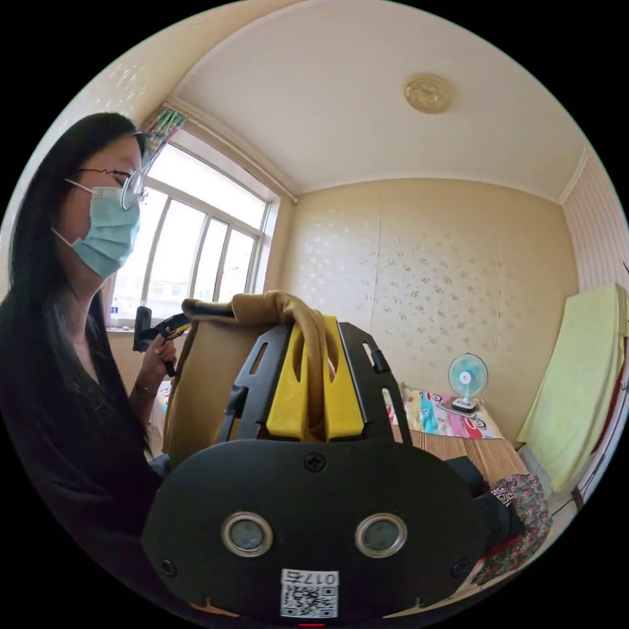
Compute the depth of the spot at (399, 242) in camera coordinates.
The z-distance from the camera to the spot at (399, 242) is 1.91 meters.
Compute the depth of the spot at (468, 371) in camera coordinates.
The z-distance from the camera to the spot at (468, 371) is 1.31 meters.
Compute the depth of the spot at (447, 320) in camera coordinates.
The z-distance from the camera to the spot at (447, 320) is 1.62 meters.
